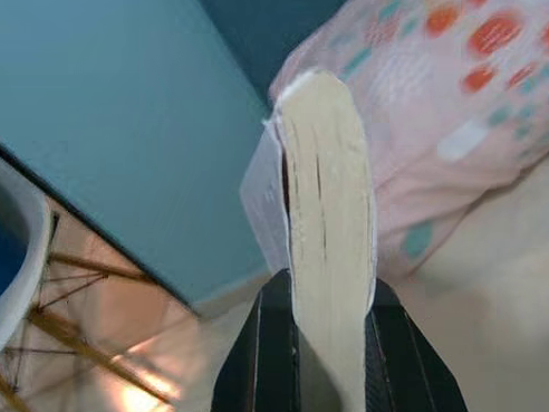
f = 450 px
The segment joining the surface at (296, 329) and the surface at (286, 203) has a length of 2.3 centimeters.
Between the surface at (425, 179) and the surface at (408, 348), the one closer to the camera is the surface at (408, 348).
Going straight from the surface at (408, 348) to the surface at (425, 179) covers 36.7 centimeters.
Measured point to point, the surface at (529, 104) and the surface at (451, 103) are 6.6 centimeters apart.
The z-distance from the camera to the surface at (529, 104) is 40.0 centimeters.
The surface at (296, 329) appears at a camera distance of 7.9 centimeters.
Looking at the surface at (451, 103) and the surface at (286, 203), what sits nearer the lens is the surface at (286, 203).
